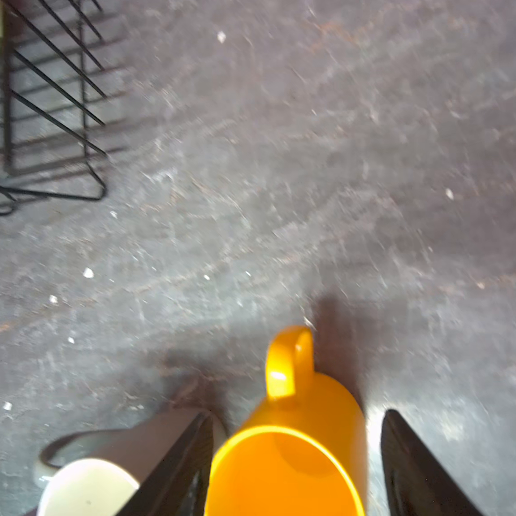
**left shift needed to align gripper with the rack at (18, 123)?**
yes

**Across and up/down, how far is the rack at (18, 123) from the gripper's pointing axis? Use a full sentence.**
The sideways and vertical offset from the gripper's axis to the rack at (18, 123) is 29.9 cm to the left and 6.5 cm up.

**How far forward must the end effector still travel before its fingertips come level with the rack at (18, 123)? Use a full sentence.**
Moving straight along its axis, the tool tip reaches the level of the rack at (18, 123) after 28.6 cm.

